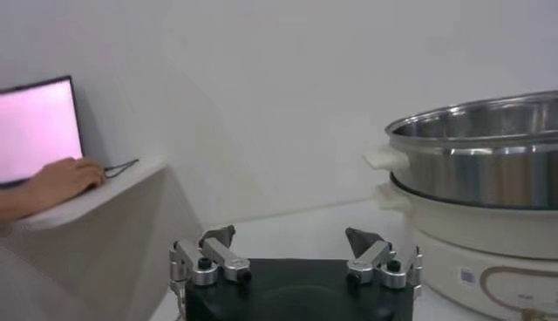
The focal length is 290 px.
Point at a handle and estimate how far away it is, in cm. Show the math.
Location: (386, 159)
Opposite edges: (364, 158), (407, 158)
Size in pixels = 407 - 364 = 43 px
Physical size ≈ 5.8 cm
Distance = focal length * physical size / size in pixels = 290 * 5.8 / 43 = 39.1 cm
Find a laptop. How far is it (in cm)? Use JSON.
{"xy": [39, 129], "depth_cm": 70.8}
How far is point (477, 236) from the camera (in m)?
0.31
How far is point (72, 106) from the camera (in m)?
0.70
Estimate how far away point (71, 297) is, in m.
0.87
